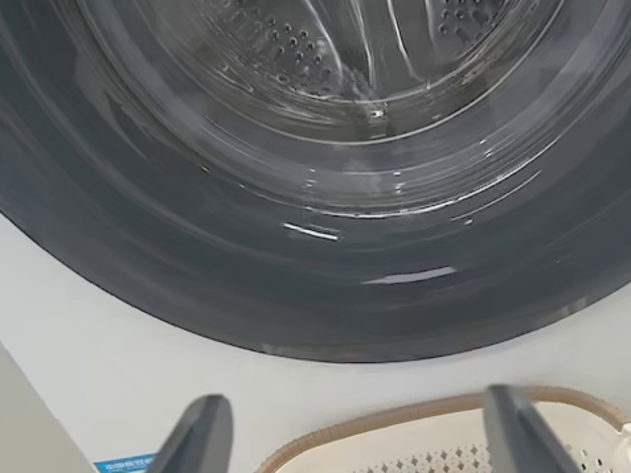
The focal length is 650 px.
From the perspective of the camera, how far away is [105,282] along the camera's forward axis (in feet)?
1.336

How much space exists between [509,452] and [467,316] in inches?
13.01

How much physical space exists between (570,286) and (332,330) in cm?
15.2

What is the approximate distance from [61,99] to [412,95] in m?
0.206

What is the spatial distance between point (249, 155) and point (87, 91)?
0.321 ft

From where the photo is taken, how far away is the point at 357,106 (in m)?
0.428

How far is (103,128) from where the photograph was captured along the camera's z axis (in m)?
0.378

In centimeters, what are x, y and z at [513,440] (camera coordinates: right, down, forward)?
(2.9, 3.0, 9.1)

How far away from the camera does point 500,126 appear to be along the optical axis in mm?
421

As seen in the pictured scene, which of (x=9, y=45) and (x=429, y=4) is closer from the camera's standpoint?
(x=9, y=45)

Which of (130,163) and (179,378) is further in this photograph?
(179,378)

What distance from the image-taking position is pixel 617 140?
37.2cm

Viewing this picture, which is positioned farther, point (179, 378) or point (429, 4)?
point (179, 378)

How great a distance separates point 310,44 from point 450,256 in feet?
0.506

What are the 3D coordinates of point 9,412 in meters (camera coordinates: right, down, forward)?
(-0.394, 0.227, 0.827)

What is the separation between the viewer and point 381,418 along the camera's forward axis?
49.3 centimetres

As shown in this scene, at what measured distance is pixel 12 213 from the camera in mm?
382

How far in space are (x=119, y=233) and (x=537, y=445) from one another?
341 millimetres

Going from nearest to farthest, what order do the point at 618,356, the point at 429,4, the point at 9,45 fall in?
the point at 9,45
the point at 429,4
the point at 618,356

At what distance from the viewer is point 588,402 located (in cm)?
45.8

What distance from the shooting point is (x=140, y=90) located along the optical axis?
0.393 meters

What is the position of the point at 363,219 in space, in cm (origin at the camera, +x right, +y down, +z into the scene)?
(3.0, -1.0, 41.4)

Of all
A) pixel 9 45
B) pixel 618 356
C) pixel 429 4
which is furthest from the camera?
pixel 618 356
